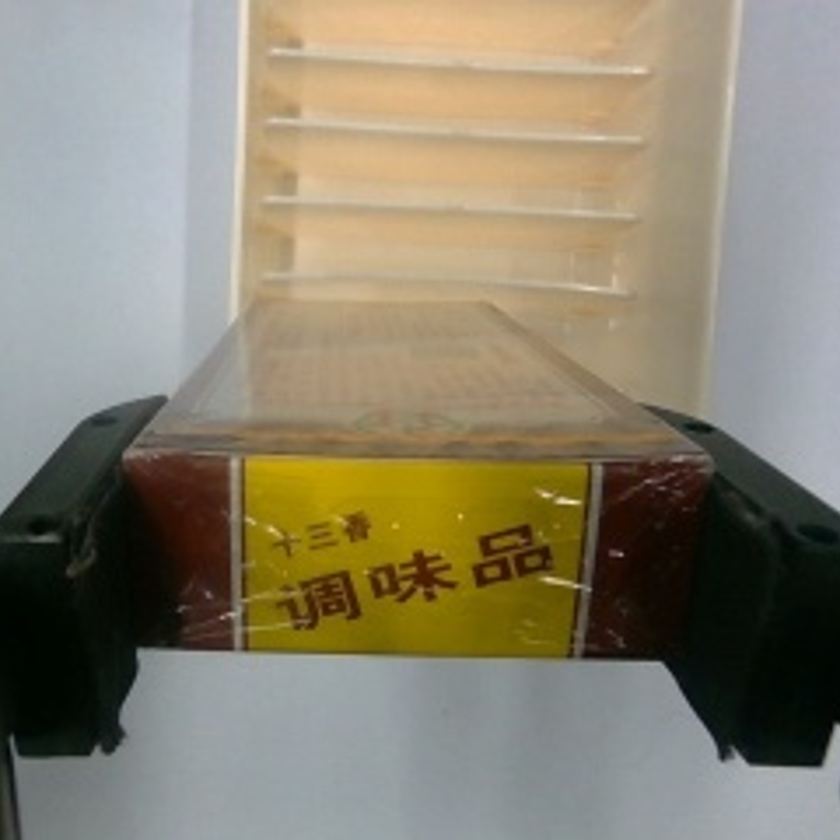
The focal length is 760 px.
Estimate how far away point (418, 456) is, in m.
0.065
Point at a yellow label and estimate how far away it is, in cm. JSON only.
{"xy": [411, 554], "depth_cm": 6.7}
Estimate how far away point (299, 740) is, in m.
0.330
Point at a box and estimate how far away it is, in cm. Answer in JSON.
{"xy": [414, 498], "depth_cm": 6.5}
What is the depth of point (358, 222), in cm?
29.1
